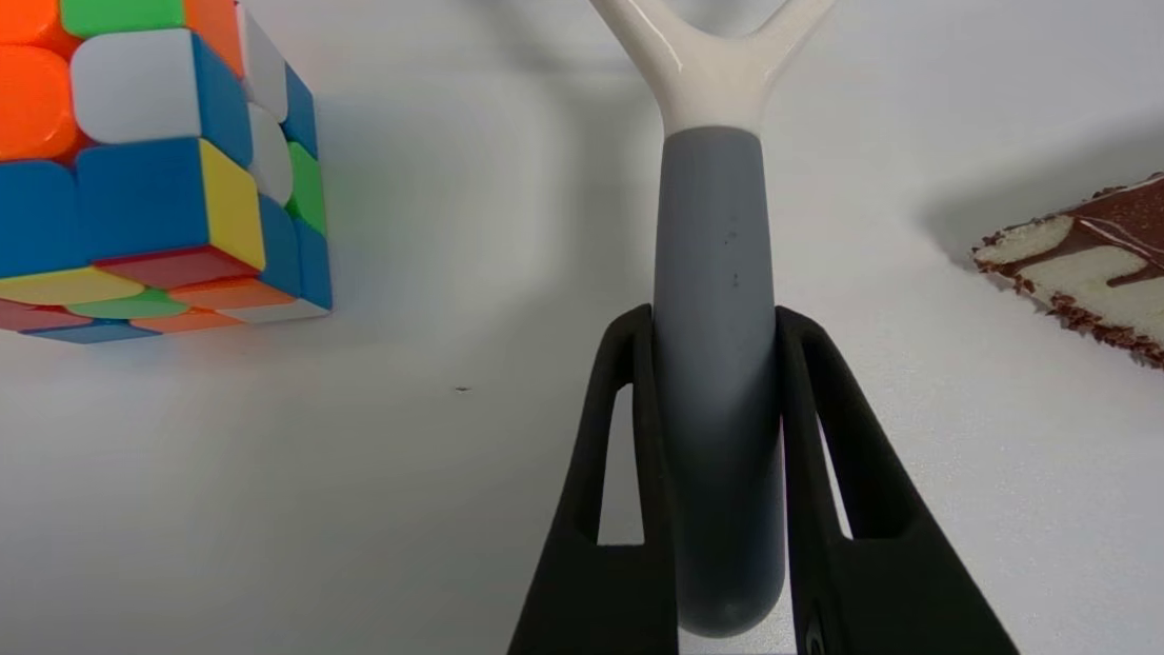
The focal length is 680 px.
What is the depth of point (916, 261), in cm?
18.2
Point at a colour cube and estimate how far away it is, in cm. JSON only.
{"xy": [142, 152], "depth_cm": 10.6}
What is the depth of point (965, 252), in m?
0.184
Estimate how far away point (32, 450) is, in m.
0.150
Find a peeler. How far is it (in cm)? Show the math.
Position in the image: (717, 319)
Endpoints: (714, 36), (714, 636)
Apparent size = 636 − 36 = 600 px
True size ≈ 10.9 cm
Depth = focal length × true size / apparent size = 680 × 10.9 / 600 = 12.4 cm
